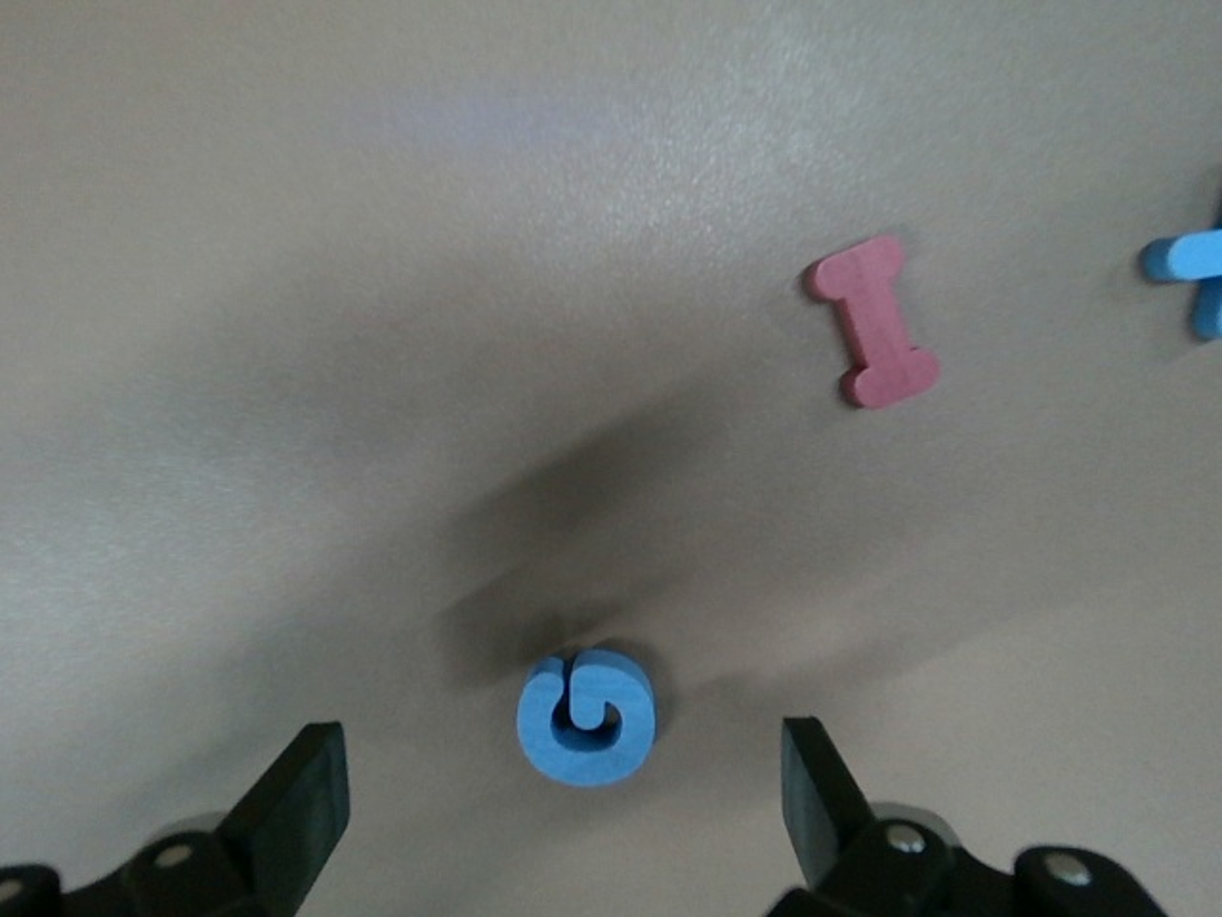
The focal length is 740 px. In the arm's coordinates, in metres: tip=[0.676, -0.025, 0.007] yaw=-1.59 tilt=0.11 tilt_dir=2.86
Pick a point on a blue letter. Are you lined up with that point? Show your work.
Blue letter: pixel (587, 717)
Going straight down, the gripper lands at: (569, 715)
Offset right in the image ≈ 0.004 m
Offset up in the image ≈ 0.000 m
Image right, in the arm's axes = (cos(yaw), sin(yaw)) = (cos(-1.59), sin(-1.59)) = (-0.019, -1.000)
Image up, in the arm's axes = (-sin(yaw), cos(yaw)) = (1.000, -0.019)
Move = offset right × image right + offset up × image up = 0.004 × (-0.019, -1.000) + 0.000 × (1.000, -0.019) = (0.000, -0.004) m
Goal = tip + move = (0.676, -0.025) + (0.000, -0.004) = (0.676, -0.029) m
Distance to move = √(0.000² + (-0.004)²) = 0.004 m
Lined up (within 0.02 m)? 0.004 < 0.02, so yes
